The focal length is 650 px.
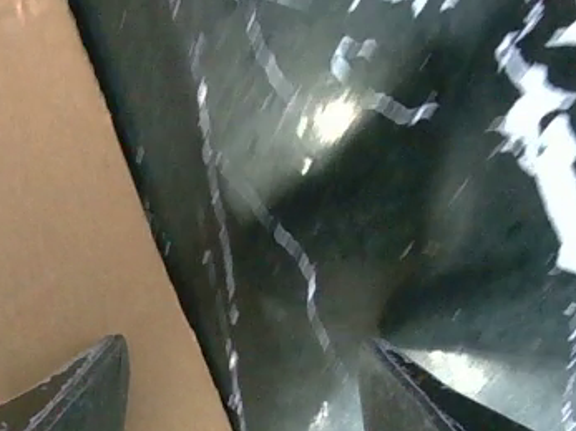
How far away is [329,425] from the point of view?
0.171 metres

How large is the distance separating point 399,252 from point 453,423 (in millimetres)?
56

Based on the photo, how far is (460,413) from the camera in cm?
9.7

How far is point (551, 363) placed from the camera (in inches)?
5.48

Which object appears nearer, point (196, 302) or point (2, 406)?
point (2, 406)

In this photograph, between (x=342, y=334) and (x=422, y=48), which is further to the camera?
(x=342, y=334)

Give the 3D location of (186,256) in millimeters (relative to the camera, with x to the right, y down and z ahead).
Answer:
(-27, 11, 169)

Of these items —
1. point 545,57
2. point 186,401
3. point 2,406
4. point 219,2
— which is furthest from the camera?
point 186,401

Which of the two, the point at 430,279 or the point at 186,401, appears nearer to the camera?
the point at 430,279

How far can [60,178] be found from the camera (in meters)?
0.143

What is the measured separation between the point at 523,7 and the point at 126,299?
0.106 m

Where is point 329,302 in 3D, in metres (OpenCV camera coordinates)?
(0.010, 0.021, 0.156)

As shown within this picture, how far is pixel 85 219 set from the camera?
149 mm

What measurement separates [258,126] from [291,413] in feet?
0.261

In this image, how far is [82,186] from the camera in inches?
5.87

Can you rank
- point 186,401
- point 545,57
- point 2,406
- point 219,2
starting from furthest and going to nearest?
point 186,401 > point 219,2 > point 545,57 > point 2,406

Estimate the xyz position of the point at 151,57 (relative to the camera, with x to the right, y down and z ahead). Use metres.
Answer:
(-0.031, -0.036, 0.151)

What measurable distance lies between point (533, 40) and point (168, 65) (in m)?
0.077

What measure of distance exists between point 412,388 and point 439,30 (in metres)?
0.065

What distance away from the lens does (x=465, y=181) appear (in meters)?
0.132

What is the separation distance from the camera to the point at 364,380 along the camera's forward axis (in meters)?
0.143

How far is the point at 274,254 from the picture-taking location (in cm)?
15.8

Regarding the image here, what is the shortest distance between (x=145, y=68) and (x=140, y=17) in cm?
1.1
